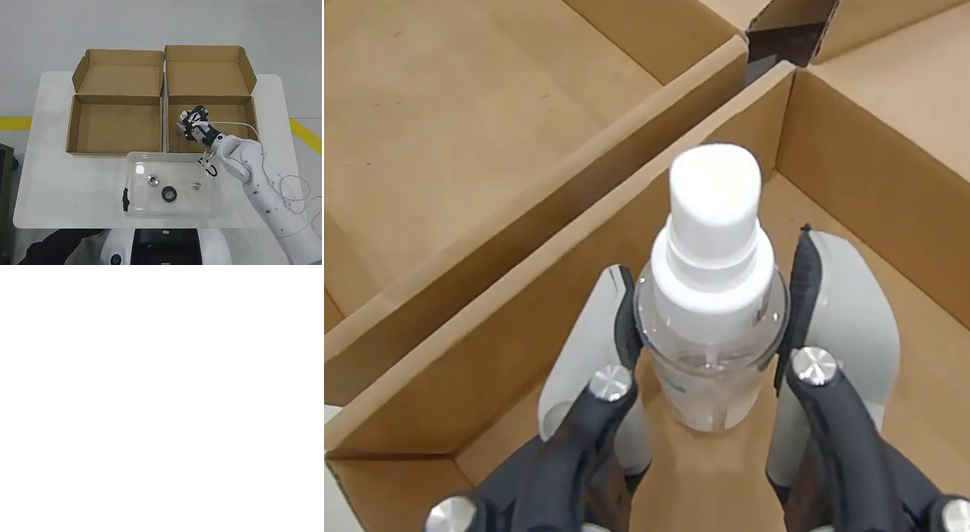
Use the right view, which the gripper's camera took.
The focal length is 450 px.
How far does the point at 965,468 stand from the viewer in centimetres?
16.4

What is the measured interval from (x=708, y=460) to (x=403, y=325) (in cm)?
12.4

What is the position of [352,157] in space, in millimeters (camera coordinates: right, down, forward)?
(-160, -59, 268)

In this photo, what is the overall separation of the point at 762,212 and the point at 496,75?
0.578 feet

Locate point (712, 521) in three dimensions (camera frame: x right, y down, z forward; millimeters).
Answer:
(25, 103, 175)

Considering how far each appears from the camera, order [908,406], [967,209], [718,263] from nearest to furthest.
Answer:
1. [718,263]
2. [967,209]
3. [908,406]

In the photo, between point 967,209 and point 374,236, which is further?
point 374,236

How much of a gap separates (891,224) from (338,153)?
0.961 feet

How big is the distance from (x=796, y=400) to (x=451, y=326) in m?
0.113

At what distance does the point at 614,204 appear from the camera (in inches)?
6.32

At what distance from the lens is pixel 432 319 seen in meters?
0.172

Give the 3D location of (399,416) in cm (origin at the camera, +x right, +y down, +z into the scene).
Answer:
(-7.9, 4.8, 15.6)

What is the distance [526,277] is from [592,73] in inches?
6.37

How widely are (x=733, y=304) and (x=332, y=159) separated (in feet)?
0.879

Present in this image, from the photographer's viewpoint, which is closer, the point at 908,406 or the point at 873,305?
the point at 873,305

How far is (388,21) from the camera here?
307 mm

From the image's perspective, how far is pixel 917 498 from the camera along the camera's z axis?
0.220 feet

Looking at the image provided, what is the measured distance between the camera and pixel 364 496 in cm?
14.3

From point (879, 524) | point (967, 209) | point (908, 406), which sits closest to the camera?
point (879, 524)

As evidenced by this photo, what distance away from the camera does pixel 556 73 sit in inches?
10.67

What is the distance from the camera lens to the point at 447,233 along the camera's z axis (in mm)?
241

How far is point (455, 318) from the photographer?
15.3 centimetres

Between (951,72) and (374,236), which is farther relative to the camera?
(374,236)
